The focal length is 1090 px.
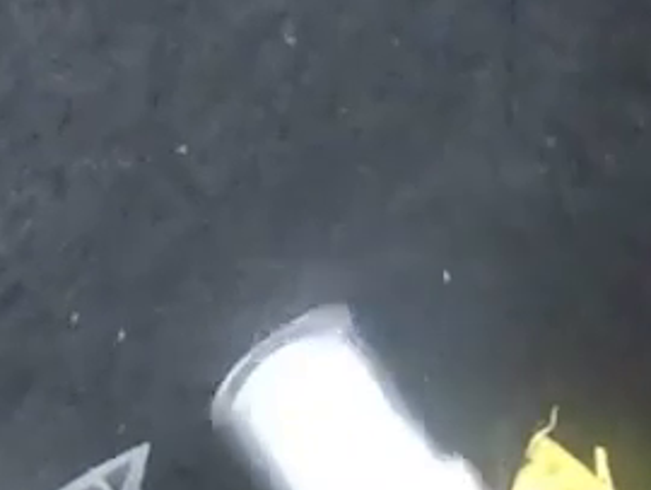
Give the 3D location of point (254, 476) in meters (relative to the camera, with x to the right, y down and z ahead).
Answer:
(-0.009, 0.030, 0.142)

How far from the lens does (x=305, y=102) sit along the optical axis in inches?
5.14

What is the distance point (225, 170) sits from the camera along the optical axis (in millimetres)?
132

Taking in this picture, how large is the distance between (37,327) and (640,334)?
0.076 m

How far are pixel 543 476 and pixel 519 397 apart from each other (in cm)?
2.0

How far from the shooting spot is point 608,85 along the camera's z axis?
133mm

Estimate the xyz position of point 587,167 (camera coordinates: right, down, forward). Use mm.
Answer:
(32, -9, 136)

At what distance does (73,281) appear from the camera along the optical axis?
13.3 centimetres

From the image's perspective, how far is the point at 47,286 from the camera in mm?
133

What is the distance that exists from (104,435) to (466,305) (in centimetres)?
4.9

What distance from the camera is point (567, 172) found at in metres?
0.136

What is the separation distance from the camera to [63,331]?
0.135m

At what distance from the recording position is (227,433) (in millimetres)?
140

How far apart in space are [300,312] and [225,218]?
15 millimetres

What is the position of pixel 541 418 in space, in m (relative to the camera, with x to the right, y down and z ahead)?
(0.028, 0.023, 0.143)

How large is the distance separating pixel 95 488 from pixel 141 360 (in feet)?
0.073

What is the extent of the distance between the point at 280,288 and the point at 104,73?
0.109 feet

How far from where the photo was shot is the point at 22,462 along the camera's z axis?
13.8 cm
